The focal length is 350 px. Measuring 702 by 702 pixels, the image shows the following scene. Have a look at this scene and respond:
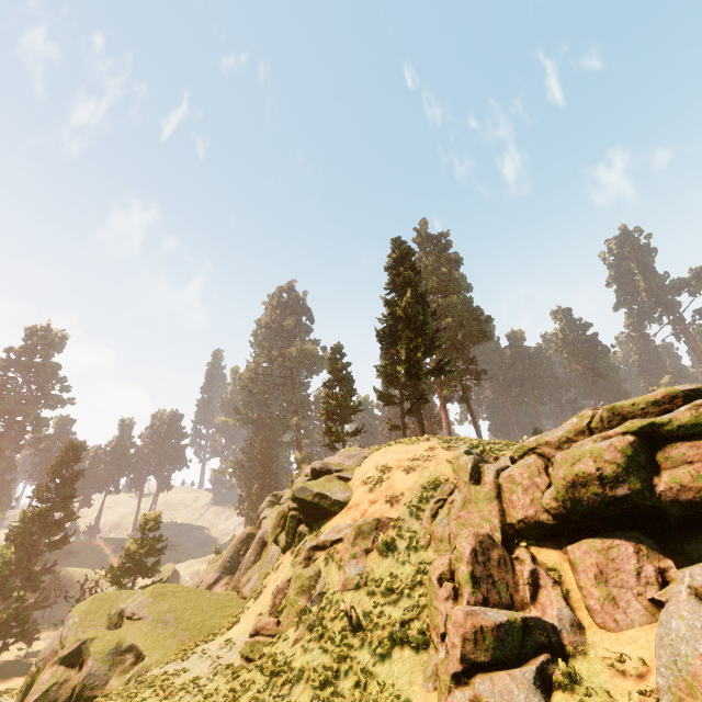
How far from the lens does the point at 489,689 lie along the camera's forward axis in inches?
246

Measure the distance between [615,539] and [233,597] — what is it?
2187 cm

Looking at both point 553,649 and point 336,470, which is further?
point 336,470

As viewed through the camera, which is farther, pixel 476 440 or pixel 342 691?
pixel 476 440

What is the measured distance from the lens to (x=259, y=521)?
3628 centimetres

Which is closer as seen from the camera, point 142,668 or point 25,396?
point 142,668

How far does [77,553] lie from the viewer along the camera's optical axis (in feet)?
254

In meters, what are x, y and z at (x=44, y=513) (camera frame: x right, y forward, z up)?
(-38.84, 44.47, -20.64)

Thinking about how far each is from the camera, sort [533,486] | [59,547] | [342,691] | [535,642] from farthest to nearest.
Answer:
[59,547], [533,486], [342,691], [535,642]

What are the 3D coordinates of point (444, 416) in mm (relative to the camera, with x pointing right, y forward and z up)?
(12541, 46938, -8727)

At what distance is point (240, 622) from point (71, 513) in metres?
46.9

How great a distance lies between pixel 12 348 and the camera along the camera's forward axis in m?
77.9

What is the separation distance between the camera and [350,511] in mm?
14961

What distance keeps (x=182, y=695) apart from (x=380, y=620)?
737 cm

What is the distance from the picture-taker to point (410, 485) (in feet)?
46.9

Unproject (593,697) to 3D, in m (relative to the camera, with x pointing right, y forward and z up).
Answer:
(4.24, 6.13, -6.04)

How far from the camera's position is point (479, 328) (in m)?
48.5

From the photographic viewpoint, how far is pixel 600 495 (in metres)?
8.59

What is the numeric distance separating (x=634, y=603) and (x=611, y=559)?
2.89 feet

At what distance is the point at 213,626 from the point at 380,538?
41.0 feet

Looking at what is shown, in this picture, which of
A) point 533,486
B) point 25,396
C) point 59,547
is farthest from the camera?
point 25,396

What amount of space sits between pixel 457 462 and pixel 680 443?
264 inches

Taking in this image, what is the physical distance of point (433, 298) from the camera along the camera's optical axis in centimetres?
4912
